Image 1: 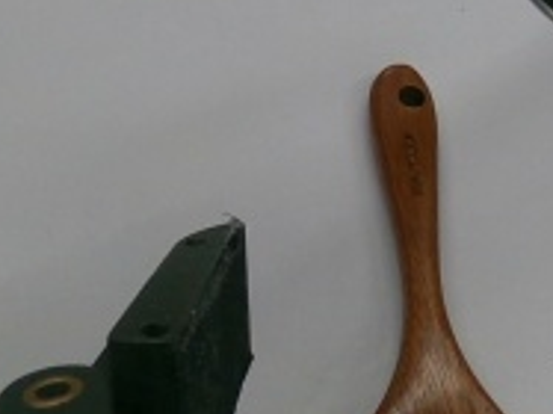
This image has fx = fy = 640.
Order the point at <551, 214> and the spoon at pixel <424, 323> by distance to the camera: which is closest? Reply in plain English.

That's the spoon at pixel <424, 323>.

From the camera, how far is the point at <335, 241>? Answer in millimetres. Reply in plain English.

The point at <335, 241> sits about 207 millimetres away.

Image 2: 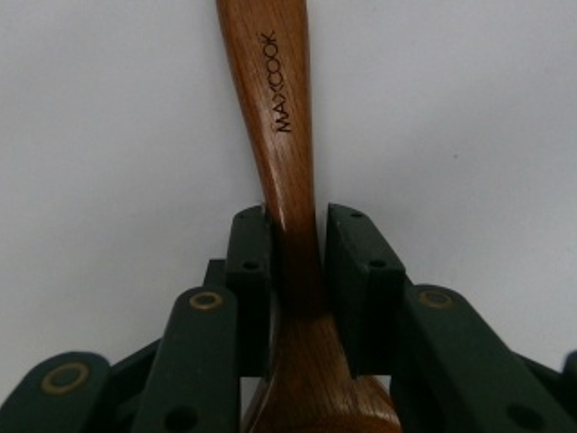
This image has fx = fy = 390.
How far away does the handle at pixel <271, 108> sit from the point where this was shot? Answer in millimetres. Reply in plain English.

Somewhere near 87 millimetres.

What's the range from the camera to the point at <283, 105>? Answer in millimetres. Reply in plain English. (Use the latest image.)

Estimated at 88 millimetres.

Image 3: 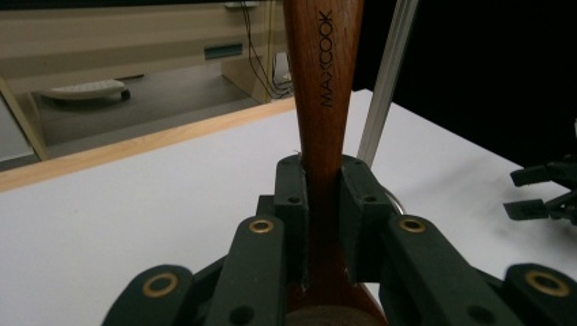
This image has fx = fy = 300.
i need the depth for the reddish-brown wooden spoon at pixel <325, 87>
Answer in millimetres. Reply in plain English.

Depth: 84 millimetres.

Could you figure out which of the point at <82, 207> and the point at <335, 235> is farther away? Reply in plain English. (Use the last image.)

The point at <82, 207> is further away.

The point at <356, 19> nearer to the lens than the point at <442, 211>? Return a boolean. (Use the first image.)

false

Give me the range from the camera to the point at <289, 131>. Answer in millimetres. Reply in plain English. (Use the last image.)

Roughly 544 millimetres from the viewpoint.

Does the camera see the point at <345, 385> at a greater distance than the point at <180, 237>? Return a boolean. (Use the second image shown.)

false

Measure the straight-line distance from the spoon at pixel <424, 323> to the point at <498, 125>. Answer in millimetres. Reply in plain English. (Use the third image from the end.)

My estimate is 91 millimetres.

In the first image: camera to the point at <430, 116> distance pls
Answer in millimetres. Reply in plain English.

Somewhere near 219 millimetres.

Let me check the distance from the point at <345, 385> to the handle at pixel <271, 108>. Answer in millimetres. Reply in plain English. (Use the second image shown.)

It comes to 63 millimetres.

